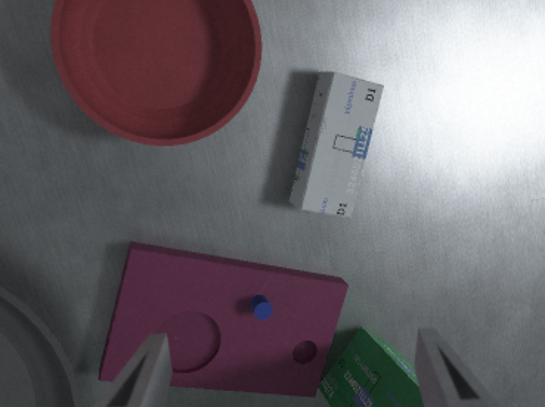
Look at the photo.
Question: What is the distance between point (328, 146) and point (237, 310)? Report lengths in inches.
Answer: about 3.7 inches

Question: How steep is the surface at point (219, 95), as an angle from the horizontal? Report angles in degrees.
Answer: about 50°

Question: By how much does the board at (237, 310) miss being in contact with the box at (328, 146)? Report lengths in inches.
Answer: about 1.4 inches

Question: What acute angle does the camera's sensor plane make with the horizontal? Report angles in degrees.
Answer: about 21°

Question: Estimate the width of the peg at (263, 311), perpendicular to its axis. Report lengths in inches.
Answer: about 0.4 inches

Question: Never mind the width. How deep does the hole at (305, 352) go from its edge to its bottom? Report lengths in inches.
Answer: about 0.2 inches

